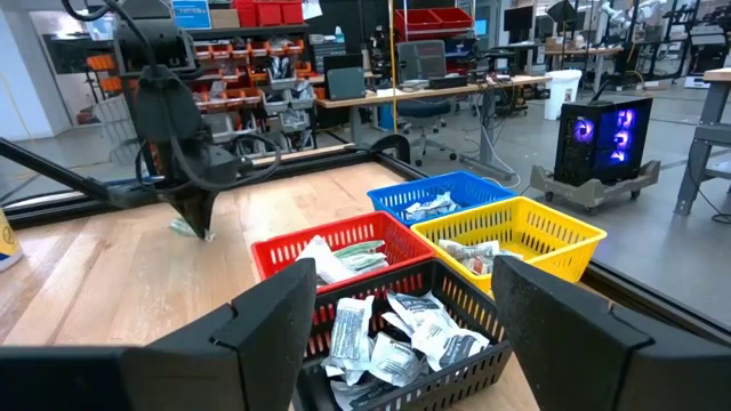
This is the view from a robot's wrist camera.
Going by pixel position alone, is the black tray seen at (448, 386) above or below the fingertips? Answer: Below.
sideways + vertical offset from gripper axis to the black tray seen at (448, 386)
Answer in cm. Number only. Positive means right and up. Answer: (4.2, -13.6)
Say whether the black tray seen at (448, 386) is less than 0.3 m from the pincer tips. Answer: Yes.
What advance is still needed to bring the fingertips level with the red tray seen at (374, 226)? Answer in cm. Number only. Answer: 29.2
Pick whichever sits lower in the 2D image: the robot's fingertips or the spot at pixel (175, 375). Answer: The spot at pixel (175, 375).
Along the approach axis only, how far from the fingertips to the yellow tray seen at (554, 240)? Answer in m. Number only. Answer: 0.257
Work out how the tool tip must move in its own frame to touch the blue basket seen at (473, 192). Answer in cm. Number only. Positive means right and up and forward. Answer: (13.3, -10.0, 38.3)
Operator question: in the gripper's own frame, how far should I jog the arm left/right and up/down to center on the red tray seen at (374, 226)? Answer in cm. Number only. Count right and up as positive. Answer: (-0.3, -11.1)
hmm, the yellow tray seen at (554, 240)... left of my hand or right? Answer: right
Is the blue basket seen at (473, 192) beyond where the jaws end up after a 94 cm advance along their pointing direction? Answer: No.
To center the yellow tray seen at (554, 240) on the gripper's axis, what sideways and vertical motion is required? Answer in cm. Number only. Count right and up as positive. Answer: (18.6, -11.2)
